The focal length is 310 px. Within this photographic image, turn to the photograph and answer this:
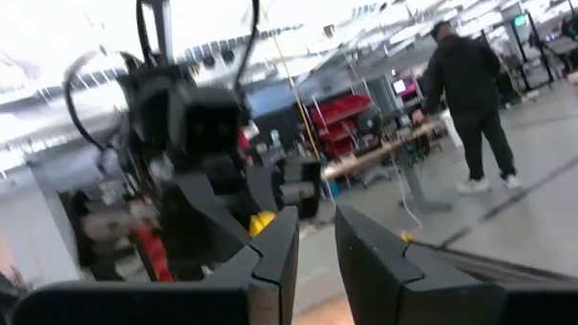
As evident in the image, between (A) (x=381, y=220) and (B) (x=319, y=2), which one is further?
(B) (x=319, y=2)

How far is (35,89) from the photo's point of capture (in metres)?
3.527

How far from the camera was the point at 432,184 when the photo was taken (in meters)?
3.520

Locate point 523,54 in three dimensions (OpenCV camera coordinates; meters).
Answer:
(3.570, -1.646, 4.765)

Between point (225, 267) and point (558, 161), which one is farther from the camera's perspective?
point (558, 161)

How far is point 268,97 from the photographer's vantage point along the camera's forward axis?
15.379ft

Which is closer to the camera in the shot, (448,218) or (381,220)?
(448,218)

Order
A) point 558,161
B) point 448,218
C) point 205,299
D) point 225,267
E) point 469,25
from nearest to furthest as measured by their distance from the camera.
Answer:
1. point 205,299
2. point 225,267
3. point 448,218
4. point 558,161
5. point 469,25

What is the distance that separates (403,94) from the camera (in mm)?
4932

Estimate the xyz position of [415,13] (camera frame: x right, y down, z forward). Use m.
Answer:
(1.898, -2.232, 4.698)

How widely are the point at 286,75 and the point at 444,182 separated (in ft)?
8.878

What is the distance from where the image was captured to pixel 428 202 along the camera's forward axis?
3066mm

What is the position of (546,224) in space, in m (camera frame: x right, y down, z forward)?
(1.654, 0.397, 2.004)

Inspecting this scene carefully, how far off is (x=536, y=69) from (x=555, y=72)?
0.801ft

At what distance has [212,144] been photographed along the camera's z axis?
23.9 cm

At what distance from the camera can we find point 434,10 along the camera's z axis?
4688 mm

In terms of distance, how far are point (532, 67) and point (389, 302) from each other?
20.087 feet

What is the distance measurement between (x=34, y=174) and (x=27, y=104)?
111.9 cm

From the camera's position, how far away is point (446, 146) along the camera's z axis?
183.72 inches

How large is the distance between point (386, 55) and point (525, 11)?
196.0 centimetres

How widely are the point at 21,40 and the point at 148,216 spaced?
155.07 inches

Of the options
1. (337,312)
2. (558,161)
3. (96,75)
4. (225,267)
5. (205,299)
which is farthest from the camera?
(96,75)

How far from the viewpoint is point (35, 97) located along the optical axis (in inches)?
143.32
